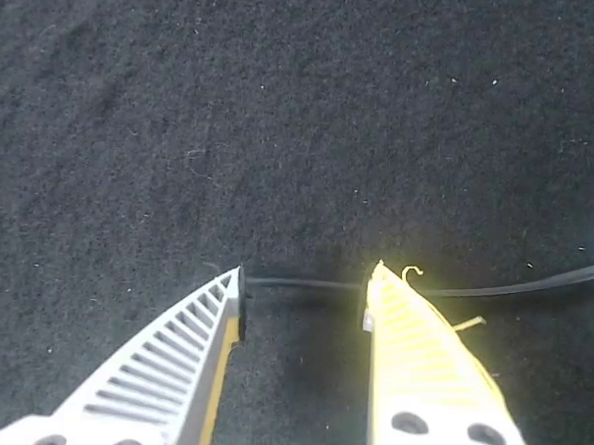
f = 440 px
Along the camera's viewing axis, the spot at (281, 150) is 16.7 cm out.
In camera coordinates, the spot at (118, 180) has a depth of 16.7 cm.
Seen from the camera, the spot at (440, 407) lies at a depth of 8.1 cm.
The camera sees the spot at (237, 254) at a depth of 16.0 cm.
